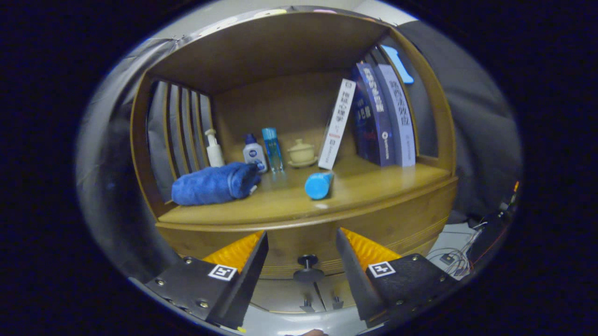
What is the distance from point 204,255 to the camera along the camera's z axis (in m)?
0.175

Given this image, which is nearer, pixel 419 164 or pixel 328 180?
pixel 328 180

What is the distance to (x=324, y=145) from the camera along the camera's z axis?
0.331 meters

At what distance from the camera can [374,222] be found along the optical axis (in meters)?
0.160

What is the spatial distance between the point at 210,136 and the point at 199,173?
7.42 inches

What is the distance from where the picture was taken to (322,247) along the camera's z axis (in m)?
0.163

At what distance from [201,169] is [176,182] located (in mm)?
141

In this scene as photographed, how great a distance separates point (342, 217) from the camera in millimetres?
157

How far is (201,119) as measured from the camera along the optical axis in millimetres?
380

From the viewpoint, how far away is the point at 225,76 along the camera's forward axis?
0.323m

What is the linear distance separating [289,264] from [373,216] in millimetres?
129

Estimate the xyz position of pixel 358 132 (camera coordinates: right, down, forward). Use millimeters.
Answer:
(157, -134, 394)

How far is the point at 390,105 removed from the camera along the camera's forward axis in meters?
0.232

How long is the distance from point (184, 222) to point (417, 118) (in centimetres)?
92.7

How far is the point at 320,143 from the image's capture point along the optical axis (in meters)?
0.491

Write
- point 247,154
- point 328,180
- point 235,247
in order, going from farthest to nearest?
point 247,154
point 328,180
point 235,247

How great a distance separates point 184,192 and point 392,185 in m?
0.345

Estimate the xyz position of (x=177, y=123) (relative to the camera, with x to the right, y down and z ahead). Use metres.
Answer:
(-0.312, -0.145, 0.262)

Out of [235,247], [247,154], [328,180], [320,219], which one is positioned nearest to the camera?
[235,247]

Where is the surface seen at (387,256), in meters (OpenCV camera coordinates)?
(0.059, 0.066, 0.080)

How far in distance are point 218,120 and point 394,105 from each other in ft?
1.746

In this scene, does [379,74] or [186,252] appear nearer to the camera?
[186,252]

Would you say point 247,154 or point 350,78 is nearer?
point 350,78
